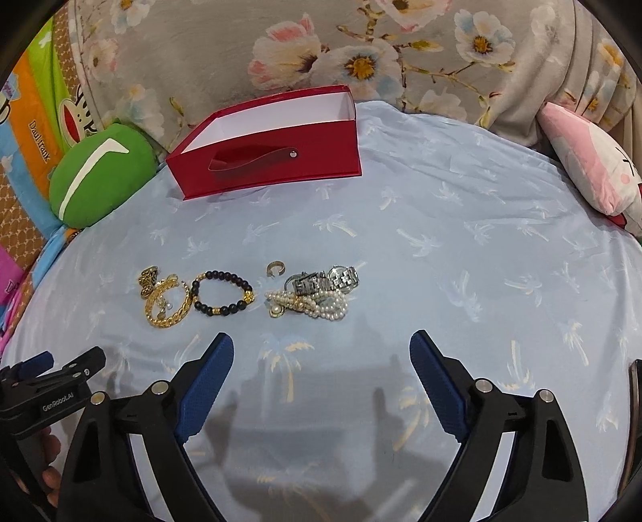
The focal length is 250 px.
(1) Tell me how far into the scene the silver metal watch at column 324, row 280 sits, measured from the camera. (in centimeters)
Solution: 20.6 cm
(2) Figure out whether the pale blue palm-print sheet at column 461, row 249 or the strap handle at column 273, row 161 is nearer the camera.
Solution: the pale blue palm-print sheet
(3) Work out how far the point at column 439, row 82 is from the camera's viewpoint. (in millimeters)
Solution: 416 mm
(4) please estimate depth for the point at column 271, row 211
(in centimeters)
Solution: 32.0 cm
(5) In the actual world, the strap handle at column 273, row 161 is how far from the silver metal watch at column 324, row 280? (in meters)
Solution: 0.228 m
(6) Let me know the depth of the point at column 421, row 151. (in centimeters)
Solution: 40.6 cm
